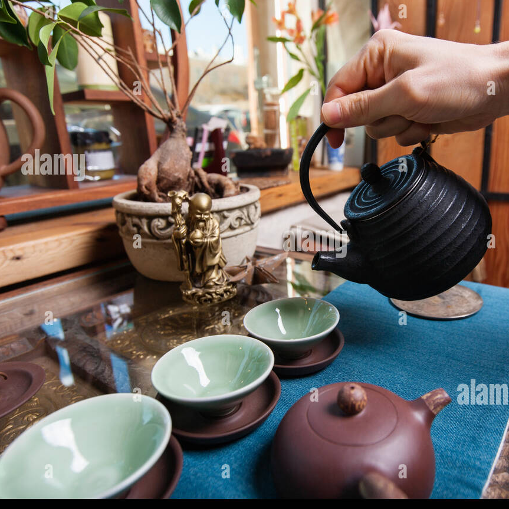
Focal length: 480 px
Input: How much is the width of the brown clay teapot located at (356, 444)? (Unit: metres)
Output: About 0.087 m, judging by the image.
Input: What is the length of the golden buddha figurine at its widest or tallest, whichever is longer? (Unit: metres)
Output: Best guess, 0.108 m.
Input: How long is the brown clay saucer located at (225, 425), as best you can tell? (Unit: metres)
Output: It's 0.076 m long.
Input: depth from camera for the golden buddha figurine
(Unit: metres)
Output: Roughly 0.452 m from the viewpoint.
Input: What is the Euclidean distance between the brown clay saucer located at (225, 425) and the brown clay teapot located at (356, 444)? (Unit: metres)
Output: That's roughly 0.104 m.
